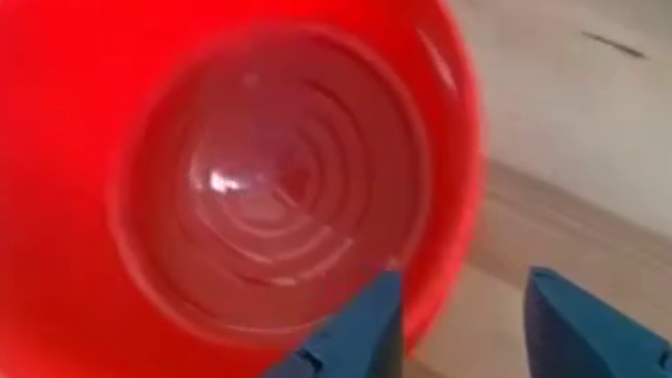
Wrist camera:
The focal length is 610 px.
The spot at (356,313) vs the spot at (627,266): is the first one nearer the camera?
A. No B. Yes
B
does the spot at (95,363) sit further than 8 inches away from the lens
A. No B. Yes
A
Along the viewing direction, how far away is the spot at (106,311)?
A. 6.2 inches B. 12.0 inches
A
Depth ordering question: the spot at (584,369) in front of the spot at (153,320) relative to the camera?
A. Yes B. No
A
Work out how far the spot at (206,14) is from the camera's viewpoint.
A. 6.4 inches B. 13.7 inches
A
Estimate the distance that separates the spot at (584,369) and the spot at (206,14).
A. 15.1 inches B. 8.7 inches C. 2.9 inches D. 5.0 inches
D
